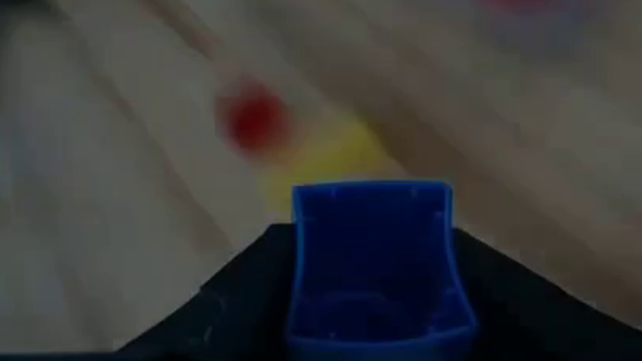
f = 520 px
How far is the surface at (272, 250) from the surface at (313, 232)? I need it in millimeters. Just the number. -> 10
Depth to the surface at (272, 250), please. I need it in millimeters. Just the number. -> 92
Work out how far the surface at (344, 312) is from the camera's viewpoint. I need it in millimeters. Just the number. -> 105
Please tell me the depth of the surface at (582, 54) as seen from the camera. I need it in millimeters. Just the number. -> 238
